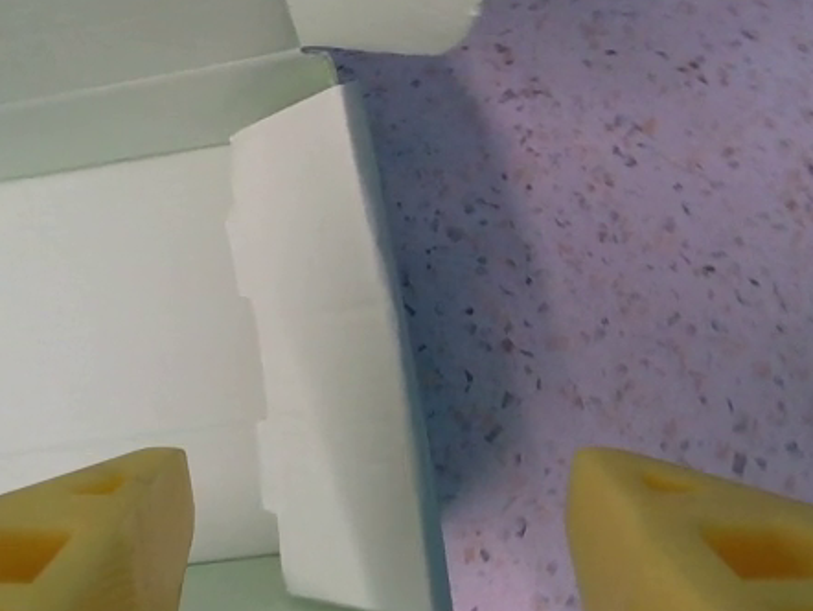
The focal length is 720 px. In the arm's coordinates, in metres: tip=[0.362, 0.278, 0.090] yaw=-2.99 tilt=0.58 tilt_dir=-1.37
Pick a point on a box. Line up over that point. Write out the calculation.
Box: at (80, 234)
Going straight down, the gripper lands at: (384, 432)
Offset right in the image ≈ -0.077 m
Offset up in the image ≈ 0.041 m
Image right, in the arm's axes = (cos(yaw), sin(yaw)) = (cos(-2.99), sin(-2.99)) = (-0.989, -0.151)
Image up, in the arm's axes = (-sin(yaw), cos(yaw)) = (0.151, -0.989)
Move = offset right × image right + offset up × image up = -0.077 × (-0.989, -0.151) + 0.041 × (0.151, -0.989) = (0.082, -0.029) m
Target = tip + move = (0.362, 0.278) + (0.082, -0.029) = (0.444, 0.249) m
Distance to move = √(0.082² + (-0.029)²) = 0.087 m
Already lined up (within 0.02 m)? 0.087 ≥ 0.02, so no
